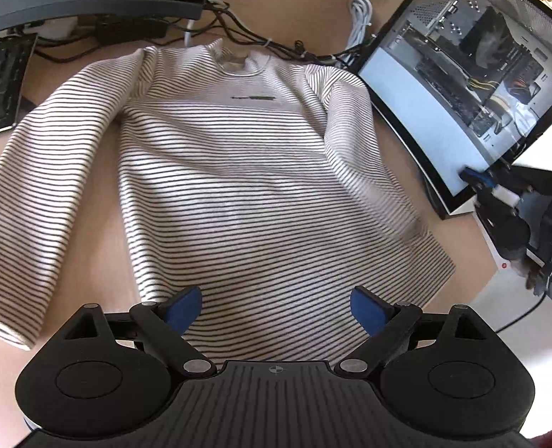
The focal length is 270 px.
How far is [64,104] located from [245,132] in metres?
0.186

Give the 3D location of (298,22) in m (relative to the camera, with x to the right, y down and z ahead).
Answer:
(0.045, -0.396, 0.411)

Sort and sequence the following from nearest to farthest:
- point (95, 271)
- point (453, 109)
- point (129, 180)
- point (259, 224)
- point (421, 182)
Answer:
1. point (95, 271)
2. point (129, 180)
3. point (259, 224)
4. point (453, 109)
5. point (421, 182)

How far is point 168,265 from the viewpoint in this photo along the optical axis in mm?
164

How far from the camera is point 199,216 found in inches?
7.69

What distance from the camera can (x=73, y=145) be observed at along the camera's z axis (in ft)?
0.499

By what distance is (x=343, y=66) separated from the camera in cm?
50.5

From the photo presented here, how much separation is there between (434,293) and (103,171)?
375 mm

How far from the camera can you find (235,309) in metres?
0.171

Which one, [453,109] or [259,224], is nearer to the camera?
[259,224]

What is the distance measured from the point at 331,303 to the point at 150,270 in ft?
0.463

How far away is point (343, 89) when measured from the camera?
33.3 cm

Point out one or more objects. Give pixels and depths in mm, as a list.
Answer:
- shirt [239, 175]: 232 mm
- monitor [434, 97]: 372 mm
- table [99, 233]: 154 mm

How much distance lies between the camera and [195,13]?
0.634ft

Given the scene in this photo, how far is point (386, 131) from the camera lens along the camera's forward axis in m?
0.466

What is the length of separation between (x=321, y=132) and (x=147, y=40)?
30.2 centimetres

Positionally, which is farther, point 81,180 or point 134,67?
point 134,67

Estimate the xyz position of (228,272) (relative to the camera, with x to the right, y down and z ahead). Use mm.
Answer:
(-34, 34, 184)
